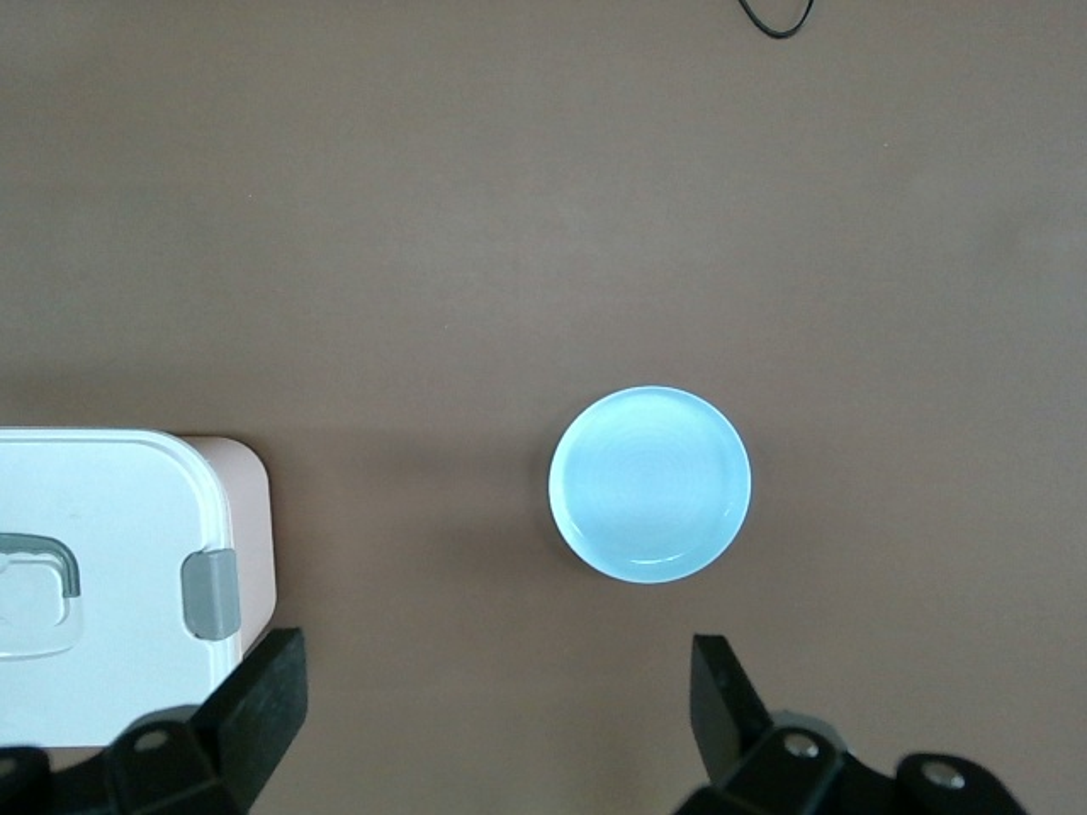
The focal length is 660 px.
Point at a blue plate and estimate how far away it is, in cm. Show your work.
Pixel: (651, 471)
Opposite edges: (579, 555), (719, 414)
Size in pixels = sqrt((719 - 579)^2 + (555 - 414)^2) = 199 px
Real size ≈ 18.3 cm
Depth = focal length * real size / size in pixels = 660 * 18.3 / 199 = 60.7 cm
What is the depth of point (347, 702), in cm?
64.8
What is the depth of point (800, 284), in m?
0.60
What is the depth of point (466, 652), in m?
0.64
